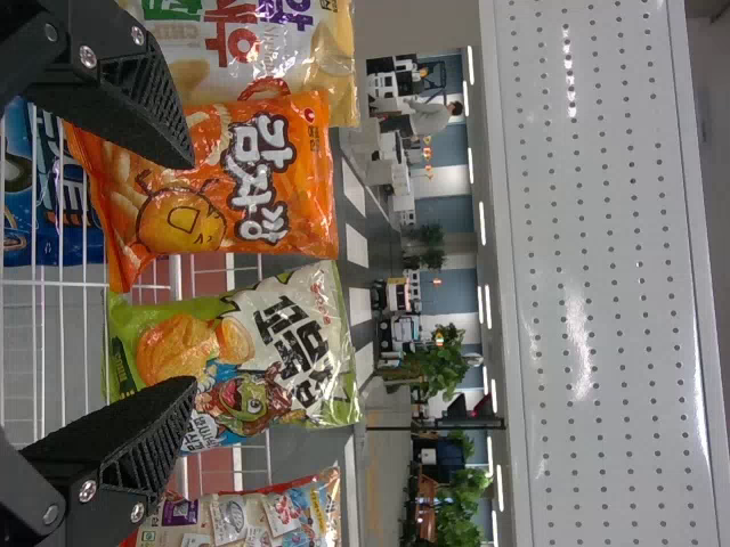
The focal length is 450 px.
Taking depth into account, what's the distance between the point at (x=144, y=251) and the point at (x=110, y=362)?
Options: 2.0 inches | 14.5 inches | 3.9 inches | 7.5 inches
3.9 inches

Would the point at (x=535, y=60) be farther from the viewpoint than the point at (x=144, y=251)?
Options: Yes | No
Yes

Depth to the point at (x=621, y=460), please.
Options: 9.4 inches | 16.1 inches
16.1 inches

What is the direct line distance between the point at (x=641, y=250) and the point at (x=535, y=60)?
Options: 8.4 inches | 18.7 inches | 12.5 inches | 27.9 inches
8.4 inches

checking depth order, the point at (x=641, y=250) or the point at (x=113, y=154) nearer the camera?
Options: the point at (x=113, y=154) | the point at (x=641, y=250)
the point at (x=113, y=154)

I'd like the distance from the camera to the point at (x=686, y=465).
Options: 15.8 inches | 4.2 inches | 8.2 inches
15.8 inches

Please report the distance between the lens and the point at (x=110, y=362).
Options: 21.4 inches | 15.0 inches
15.0 inches

